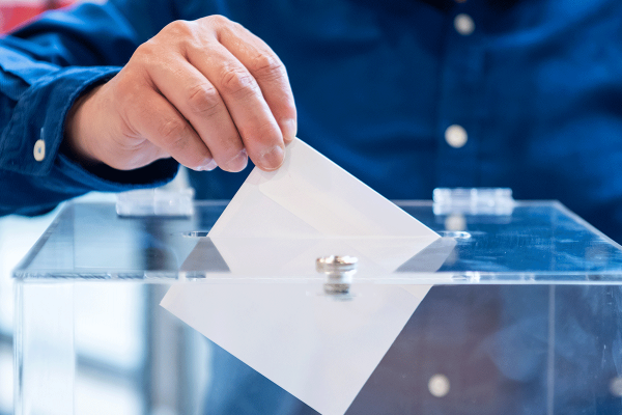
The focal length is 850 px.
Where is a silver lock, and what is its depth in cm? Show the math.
Position in the image: (337, 273)
Edges: (335, 255), (340, 296)
Apparent size = sqrt((340 - 335)^2 + (296 - 255)^2) = 41 px
Physical size: about 1.9 cm
Distance from the camera = focal length * physical size / apparent size = 850 * 1.9 / 41 = 39.4 cm
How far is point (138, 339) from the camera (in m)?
0.400
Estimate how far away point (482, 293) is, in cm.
40.1
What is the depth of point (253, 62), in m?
0.493
